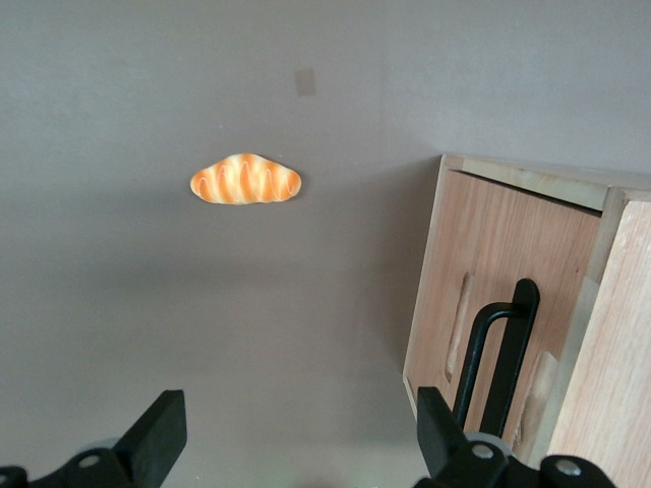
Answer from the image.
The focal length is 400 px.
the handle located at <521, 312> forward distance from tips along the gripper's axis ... 4.6in
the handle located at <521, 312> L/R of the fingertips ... right
